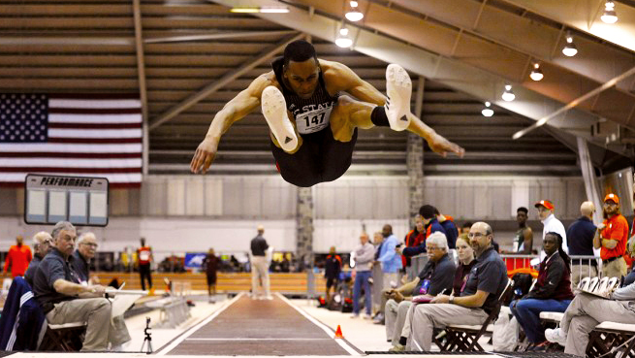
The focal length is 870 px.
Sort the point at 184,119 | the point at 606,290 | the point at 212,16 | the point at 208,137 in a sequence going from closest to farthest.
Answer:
the point at 208,137, the point at 606,290, the point at 212,16, the point at 184,119

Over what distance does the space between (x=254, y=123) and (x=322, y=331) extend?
62.0ft

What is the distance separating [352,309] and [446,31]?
7136 mm

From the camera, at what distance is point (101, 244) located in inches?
1227

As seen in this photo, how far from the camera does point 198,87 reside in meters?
28.9

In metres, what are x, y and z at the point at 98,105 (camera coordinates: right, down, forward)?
(-7.08, -2.38, 28.04)

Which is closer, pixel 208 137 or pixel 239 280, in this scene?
pixel 208 137

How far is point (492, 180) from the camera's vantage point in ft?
104

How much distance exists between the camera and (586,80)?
2130 centimetres

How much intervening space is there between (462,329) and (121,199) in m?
24.5

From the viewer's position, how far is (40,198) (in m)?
15.4

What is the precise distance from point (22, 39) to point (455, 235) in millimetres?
18435

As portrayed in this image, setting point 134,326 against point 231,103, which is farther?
point 134,326

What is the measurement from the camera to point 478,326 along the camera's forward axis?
812 centimetres

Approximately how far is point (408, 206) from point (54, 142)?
40.8 ft

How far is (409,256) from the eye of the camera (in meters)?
12.7

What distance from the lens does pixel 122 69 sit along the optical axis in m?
27.7

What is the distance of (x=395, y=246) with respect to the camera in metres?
15.0

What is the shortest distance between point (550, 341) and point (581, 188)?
24293 mm

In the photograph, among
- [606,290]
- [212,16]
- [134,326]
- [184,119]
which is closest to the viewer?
[606,290]

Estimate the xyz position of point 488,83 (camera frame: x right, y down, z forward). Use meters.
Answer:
(4.59, -2.56, 23.50)

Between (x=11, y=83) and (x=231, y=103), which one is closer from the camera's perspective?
(x=231, y=103)

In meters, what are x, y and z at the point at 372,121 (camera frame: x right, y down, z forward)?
(0.38, -0.39, 5.99)
